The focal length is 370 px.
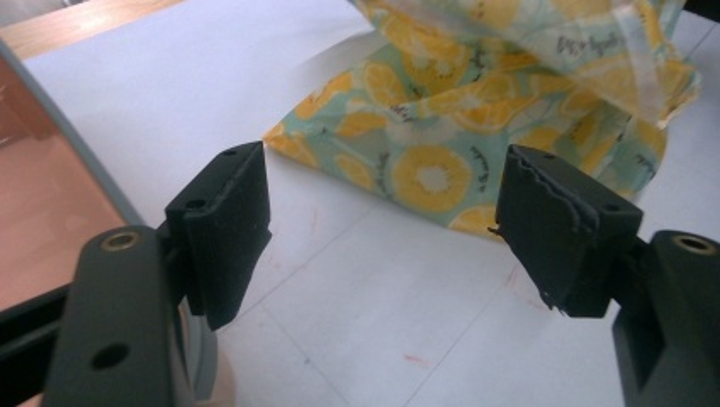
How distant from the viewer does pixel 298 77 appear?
0.315m

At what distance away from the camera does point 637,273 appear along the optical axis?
0.071 m

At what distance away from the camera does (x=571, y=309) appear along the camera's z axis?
8.3 cm

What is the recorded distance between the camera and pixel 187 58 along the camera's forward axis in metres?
0.320

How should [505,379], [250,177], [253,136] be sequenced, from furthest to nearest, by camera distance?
1. [253,136]
2. [505,379]
3. [250,177]

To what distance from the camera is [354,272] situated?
0.717 feet

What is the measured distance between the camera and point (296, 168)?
0.259 meters

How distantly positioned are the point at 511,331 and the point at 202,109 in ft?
0.869

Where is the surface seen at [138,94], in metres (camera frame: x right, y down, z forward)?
(-0.175, -0.087, 0.289)

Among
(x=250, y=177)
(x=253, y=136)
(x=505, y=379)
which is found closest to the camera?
(x=250, y=177)

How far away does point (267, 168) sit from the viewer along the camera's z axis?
0.257m

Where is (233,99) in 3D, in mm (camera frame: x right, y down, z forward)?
(-101, -84, 294)

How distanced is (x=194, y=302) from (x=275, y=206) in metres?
0.159

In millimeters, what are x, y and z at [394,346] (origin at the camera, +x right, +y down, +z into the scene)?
(18, 76, 196)

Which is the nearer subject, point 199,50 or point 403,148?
point 403,148

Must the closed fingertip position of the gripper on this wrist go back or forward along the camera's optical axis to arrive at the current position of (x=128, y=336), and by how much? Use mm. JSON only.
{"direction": "back", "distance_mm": 54}

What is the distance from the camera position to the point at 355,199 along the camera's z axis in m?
0.248

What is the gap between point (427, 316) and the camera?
20.7 cm

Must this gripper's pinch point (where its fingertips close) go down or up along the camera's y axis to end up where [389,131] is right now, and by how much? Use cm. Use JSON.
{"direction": "up", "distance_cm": 4.0}

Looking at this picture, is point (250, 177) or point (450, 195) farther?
point (450, 195)

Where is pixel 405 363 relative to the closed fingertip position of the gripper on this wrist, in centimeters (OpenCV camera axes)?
(1.9, 8.8, 8.4)

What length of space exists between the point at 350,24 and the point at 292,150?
18.6cm

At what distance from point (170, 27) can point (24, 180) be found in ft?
0.626

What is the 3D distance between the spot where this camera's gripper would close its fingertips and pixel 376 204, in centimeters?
14.0

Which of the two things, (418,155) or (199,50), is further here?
(199,50)

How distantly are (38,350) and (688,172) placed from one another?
37.9 centimetres

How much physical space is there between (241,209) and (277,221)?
14.3 cm
